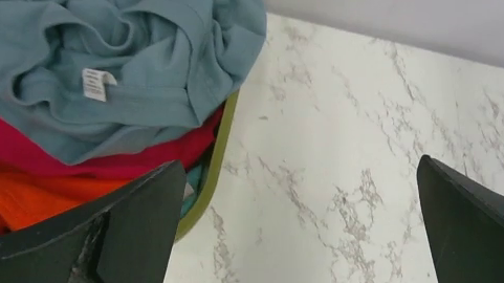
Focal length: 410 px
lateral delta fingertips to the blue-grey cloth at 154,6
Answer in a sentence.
I need to move sideways to line up with the blue-grey cloth at 154,6, and the move is 10.9 centimeters to the left.
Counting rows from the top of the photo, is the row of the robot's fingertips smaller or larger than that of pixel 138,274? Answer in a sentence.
The row number is smaller for the robot's fingertips.
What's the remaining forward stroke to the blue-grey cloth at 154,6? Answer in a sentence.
Moving straight along its axis, the tool tip reaches the level of the blue-grey cloth at 154,6 after 17.8 centimeters.
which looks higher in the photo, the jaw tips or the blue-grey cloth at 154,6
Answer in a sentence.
The blue-grey cloth at 154,6 is higher in the photo.
